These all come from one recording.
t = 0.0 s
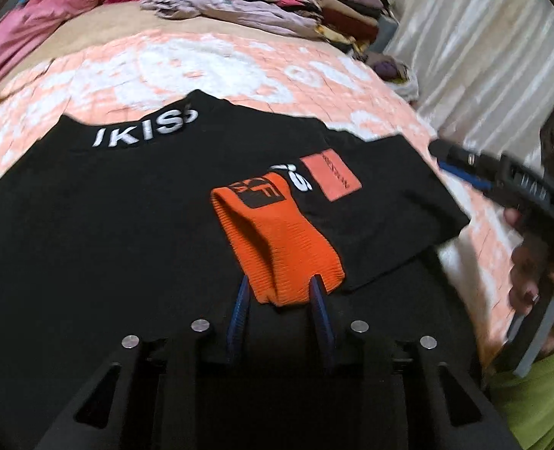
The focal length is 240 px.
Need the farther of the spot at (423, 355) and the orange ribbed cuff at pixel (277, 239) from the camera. orange ribbed cuff at pixel (277, 239)
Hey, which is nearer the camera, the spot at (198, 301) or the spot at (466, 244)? spot at (198, 301)
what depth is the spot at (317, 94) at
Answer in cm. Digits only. 31.2
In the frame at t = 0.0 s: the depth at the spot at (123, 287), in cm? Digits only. 9.8
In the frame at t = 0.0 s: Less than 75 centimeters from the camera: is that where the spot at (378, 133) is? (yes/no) yes
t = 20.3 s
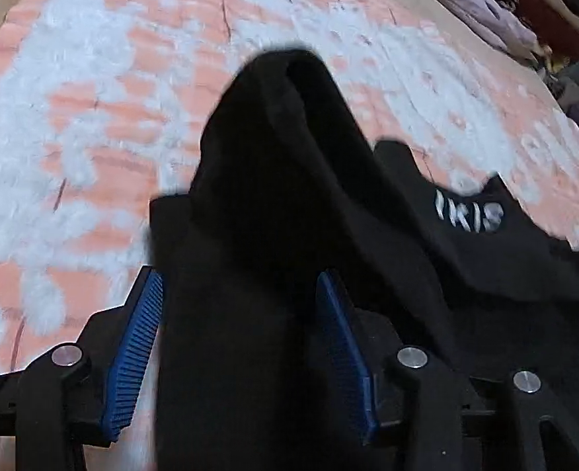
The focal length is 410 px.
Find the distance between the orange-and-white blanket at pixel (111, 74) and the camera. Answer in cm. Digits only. 19.9
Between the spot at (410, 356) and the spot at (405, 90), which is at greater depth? spot at (405, 90)
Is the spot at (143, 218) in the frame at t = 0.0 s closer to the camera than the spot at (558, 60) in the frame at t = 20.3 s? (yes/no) yes
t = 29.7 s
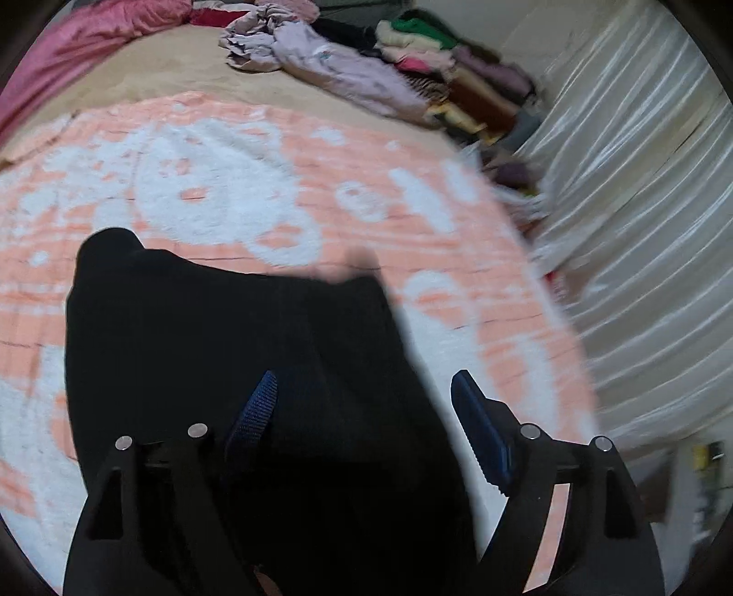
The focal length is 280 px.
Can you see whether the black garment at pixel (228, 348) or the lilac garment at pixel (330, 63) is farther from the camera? lilac garment
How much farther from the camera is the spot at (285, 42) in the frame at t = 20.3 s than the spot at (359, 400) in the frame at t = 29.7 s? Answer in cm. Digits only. 11.4
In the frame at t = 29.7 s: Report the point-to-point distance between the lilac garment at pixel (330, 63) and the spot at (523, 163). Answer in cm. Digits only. 117.0
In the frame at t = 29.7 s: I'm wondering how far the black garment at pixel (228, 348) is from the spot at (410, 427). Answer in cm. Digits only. 14.0
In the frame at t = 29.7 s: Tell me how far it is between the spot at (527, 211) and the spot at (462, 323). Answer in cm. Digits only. 125.1
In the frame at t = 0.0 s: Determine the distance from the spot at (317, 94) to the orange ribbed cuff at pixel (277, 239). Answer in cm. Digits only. 28.5
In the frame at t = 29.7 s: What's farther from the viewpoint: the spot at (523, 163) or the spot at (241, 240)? spot at (523, 163)
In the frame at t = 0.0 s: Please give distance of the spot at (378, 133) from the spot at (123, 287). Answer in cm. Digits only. 35.4
